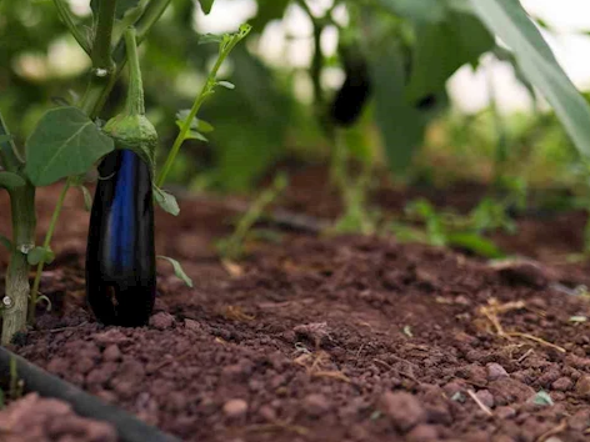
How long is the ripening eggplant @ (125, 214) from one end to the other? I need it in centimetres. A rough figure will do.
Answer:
22 cm
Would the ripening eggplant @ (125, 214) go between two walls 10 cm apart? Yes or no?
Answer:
Yes
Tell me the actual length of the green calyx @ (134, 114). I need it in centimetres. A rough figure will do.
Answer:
10 cm
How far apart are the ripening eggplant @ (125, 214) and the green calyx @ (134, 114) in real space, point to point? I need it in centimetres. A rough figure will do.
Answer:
8 cm
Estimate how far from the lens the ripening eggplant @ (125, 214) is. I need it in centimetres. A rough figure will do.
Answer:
101 cm
